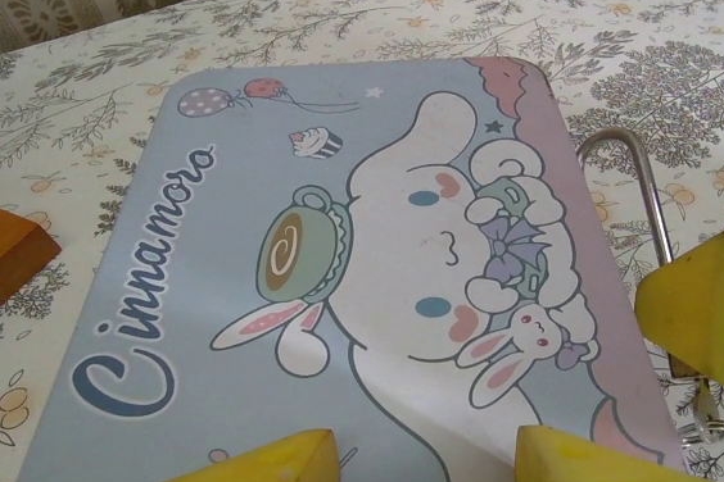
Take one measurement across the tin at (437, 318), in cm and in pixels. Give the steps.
Real span ≈ 12.8 cm
Edges: (80, 318), (633, 318)
Span in pixels = 633 − 80 = 553 px
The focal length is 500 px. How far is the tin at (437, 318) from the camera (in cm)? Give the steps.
Depth = focal length × real span / span in pixels = 500 × 12.8 / 553 = 11.6 cm
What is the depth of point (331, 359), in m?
0.109
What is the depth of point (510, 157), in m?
0.146
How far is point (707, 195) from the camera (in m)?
0.248
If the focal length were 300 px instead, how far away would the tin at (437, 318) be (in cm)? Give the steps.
Depth = focal length × real span / span in pixels = 300 × 12.8 / 553 = 6.9 cm
